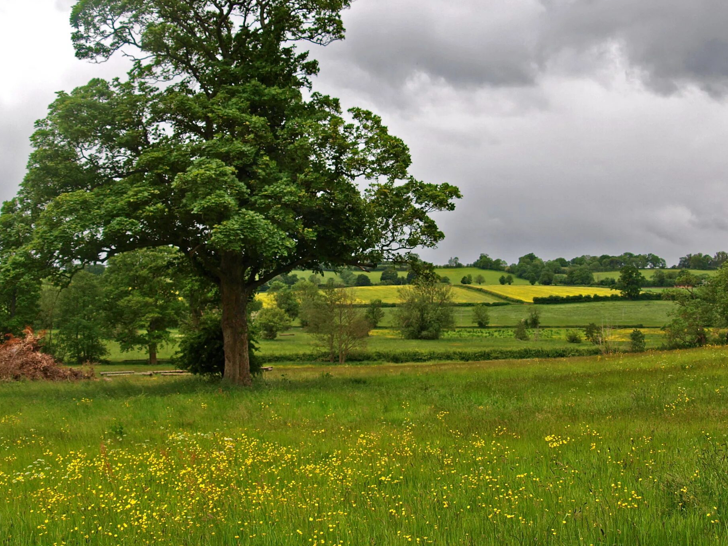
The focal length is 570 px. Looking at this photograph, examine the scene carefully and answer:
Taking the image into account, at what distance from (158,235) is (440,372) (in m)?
15.2

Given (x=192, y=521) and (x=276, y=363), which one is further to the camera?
(x=276, y=363)

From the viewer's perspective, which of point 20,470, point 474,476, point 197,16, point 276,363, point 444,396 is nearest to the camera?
point 474,476

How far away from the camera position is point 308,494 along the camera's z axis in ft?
24.1

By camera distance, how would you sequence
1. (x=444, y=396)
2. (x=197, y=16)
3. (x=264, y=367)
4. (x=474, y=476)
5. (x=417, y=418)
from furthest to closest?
(x=264, y=367)
(x=197, y=16)
(x=444, y=396)
(x=417, y=418)
(x=474, y=476)

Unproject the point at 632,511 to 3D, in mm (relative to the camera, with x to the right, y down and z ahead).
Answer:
(2838, 2518, 6139)

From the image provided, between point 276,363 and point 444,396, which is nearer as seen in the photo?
point 444,396

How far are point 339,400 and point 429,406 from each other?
3.15 meters

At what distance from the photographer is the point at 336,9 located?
2345 centimetres

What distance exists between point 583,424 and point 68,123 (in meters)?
20.5

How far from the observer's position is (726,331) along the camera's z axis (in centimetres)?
6268

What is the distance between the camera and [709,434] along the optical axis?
9.77 m

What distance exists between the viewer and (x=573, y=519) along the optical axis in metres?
5.88

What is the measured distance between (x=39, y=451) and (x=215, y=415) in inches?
204

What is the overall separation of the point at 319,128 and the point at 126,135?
7716 mm

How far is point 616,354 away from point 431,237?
2438 cm

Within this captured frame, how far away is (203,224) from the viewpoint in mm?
21098

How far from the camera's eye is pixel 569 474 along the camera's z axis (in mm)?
7714

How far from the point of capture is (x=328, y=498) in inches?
282

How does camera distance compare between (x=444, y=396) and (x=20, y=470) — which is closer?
(x=20, y=470)

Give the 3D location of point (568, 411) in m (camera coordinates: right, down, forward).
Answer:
(4.96, 3.35, 13.98)

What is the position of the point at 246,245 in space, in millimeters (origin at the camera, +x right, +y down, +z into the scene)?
(-4085, -963, 19763)

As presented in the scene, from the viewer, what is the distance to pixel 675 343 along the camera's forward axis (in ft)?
209
